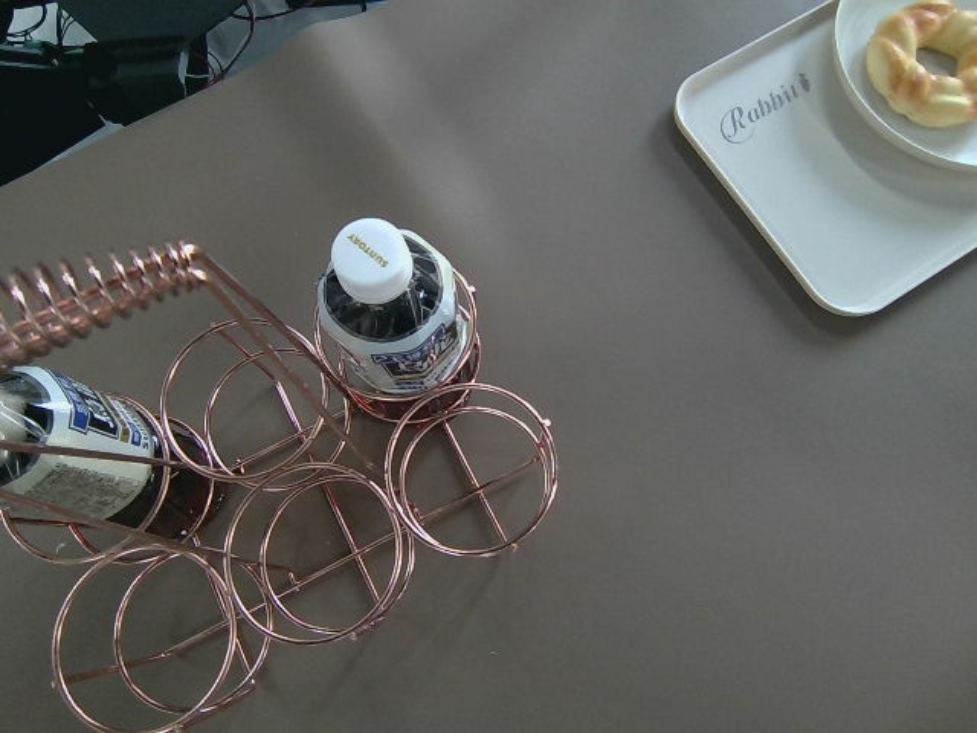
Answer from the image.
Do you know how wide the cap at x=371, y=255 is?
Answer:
~3.1 centimeters
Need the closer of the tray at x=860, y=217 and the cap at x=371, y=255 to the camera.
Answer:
the cap
